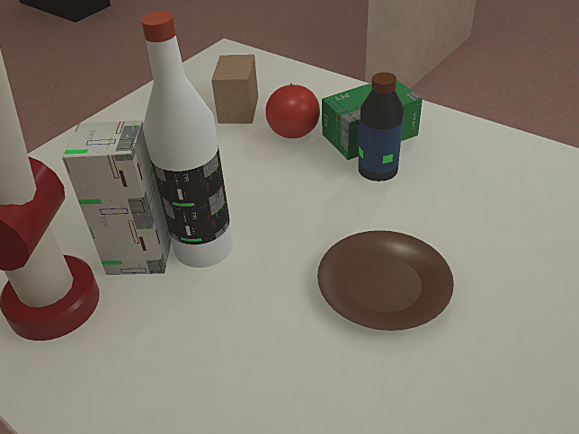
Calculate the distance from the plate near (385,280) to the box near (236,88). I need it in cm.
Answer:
39.8 cm
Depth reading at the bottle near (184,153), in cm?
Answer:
60.1 cm
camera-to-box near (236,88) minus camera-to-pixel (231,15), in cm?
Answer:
-186.5 cm
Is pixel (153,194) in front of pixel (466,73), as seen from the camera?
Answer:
yes
